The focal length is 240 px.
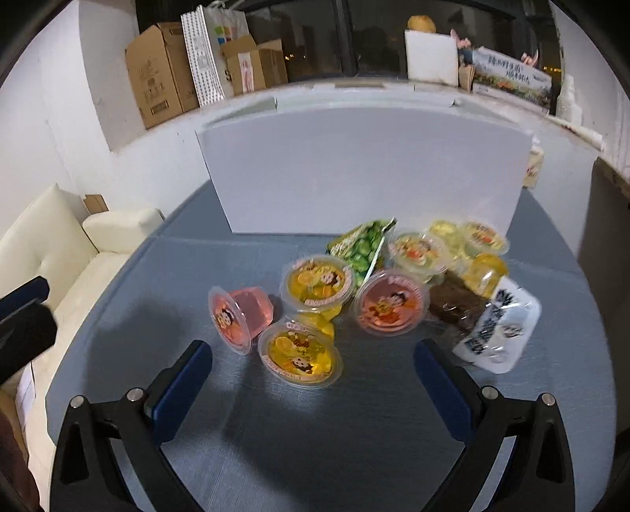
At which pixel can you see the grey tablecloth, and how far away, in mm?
[157, 299], 199 mm

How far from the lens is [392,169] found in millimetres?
163

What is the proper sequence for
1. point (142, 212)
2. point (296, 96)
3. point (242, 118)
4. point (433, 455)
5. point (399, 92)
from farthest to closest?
point (142, 212) → point (296, 96) → point (399, 92) → point (242, 118) → point (433, 455)

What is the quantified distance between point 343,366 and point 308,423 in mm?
41

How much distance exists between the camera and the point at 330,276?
153 mm

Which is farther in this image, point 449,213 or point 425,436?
point 449,213

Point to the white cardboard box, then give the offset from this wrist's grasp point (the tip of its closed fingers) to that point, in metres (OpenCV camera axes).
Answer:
(366, 173), offset (0.042, -0.112, 0.041)

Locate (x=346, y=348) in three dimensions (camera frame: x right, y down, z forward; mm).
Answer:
(23, 49, 148)

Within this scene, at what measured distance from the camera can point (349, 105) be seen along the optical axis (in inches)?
5.30

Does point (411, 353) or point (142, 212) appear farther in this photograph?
point (142, 212)

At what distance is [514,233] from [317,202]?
0.22m

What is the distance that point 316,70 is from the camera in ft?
2.33

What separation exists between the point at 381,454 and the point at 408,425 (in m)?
0.02

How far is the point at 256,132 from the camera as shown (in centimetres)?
16.2

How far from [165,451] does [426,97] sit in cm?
47.1

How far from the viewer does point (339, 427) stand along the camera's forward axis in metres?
0.11

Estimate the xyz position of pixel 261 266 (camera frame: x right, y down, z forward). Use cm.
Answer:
(-4.3, -0.5, 21.1)

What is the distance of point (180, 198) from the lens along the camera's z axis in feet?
2.04

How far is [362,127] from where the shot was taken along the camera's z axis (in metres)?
0.14
